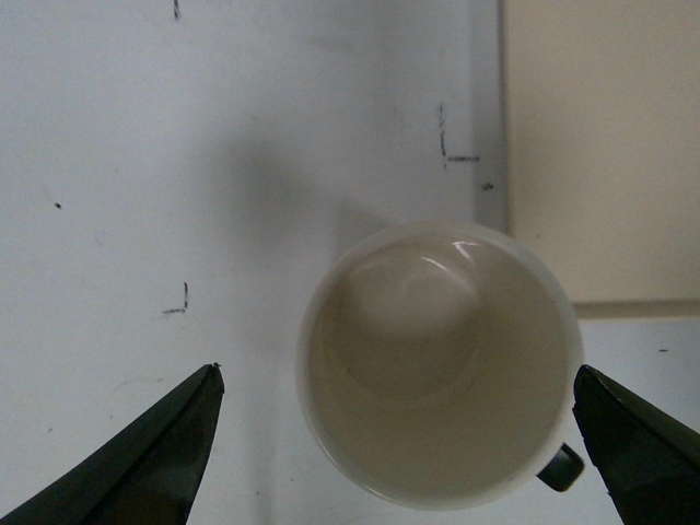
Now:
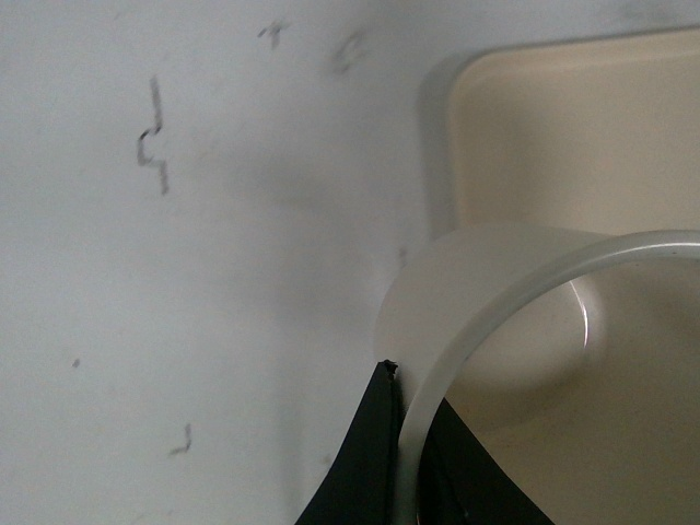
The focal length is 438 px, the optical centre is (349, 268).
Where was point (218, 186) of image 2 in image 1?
[243, 18]
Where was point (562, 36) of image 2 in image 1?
out of view
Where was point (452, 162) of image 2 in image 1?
[498, 17]
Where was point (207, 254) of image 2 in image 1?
[226, 91]
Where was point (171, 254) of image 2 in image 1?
[185, 88]
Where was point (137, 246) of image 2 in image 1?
[146, 76]
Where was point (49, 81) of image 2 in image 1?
out of view
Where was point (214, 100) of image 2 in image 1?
out of view
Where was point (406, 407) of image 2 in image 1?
on the gripper
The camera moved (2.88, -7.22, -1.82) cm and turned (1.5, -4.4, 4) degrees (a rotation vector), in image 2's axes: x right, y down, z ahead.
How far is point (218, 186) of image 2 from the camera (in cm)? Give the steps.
Same point in image 1: (243, 18)
Lens distortion: small
Corrected for the turn = (243, 18) rotated by (-1.5, 4.4, -4) degrees = (263, 44)
Parallax in y = 44 - 186 = -142 px
Pixels from centre = 44 - 268 = -224 px
Depth = (focal length · move down - pixels from centre · move ahead) / parallax = (438 · (-7.22) - (-224) · (-1.82)) / (-142) = (-3162.36 - 407.68) / (-142) = -3570.04 / (-142) = 25.1 cm
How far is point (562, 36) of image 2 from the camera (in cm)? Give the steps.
Same point in image 1: out of view, so can't triangulate
Depth ≈ 24.1 cm
